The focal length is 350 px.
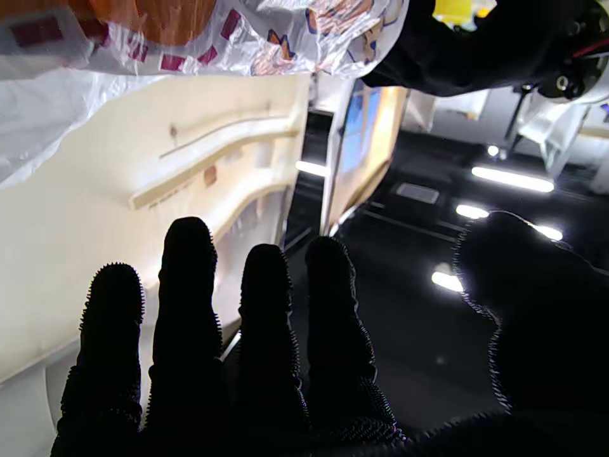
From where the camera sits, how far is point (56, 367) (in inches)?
20.91

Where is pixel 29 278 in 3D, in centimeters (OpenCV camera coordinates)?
(-35.8, 6.6, 42.3)

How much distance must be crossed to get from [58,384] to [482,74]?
71.9 cm

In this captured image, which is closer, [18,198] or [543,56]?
[543,56]

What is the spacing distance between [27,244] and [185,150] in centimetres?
31.5

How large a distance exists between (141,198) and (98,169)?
0.310ft

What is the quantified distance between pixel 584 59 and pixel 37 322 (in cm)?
64.0

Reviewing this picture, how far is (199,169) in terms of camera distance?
695 millimetres

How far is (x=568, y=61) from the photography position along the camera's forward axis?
0.840 ft

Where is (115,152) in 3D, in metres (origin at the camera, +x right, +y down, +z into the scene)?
(-0.285, -0.116, 0.504)

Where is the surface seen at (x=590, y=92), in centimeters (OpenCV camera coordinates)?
(20.9, -9.9, 26.8)

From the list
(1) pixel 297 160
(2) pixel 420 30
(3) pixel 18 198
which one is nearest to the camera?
(2) pixel 420 30

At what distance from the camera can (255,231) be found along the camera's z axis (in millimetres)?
985

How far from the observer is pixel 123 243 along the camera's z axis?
21.44 inches

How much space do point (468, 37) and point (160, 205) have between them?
531mm

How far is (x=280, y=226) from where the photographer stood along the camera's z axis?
114.7 centimetres

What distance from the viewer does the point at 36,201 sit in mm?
412

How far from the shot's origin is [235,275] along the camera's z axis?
936 mm

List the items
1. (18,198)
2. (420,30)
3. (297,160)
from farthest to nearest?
(297,160)
(18,198)
(420,30)

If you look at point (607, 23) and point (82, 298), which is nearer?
point (607, 23)

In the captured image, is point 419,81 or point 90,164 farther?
point 90,164

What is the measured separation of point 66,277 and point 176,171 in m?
0.26

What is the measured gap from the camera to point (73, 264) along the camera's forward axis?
18.60 inches
